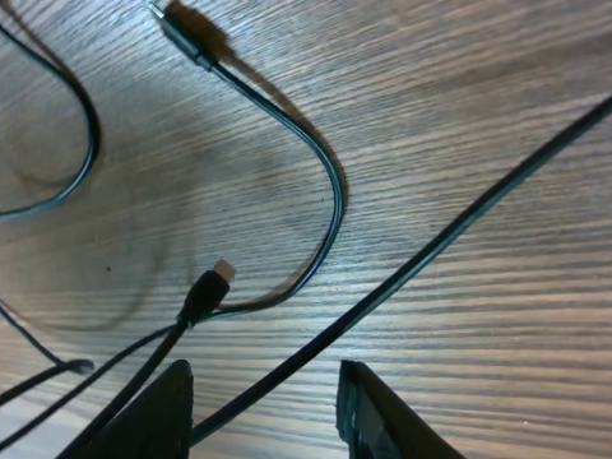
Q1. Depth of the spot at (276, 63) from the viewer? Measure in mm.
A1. ~130mm

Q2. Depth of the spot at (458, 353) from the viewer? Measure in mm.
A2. ~166mm

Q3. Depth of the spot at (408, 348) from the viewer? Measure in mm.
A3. ~173mm

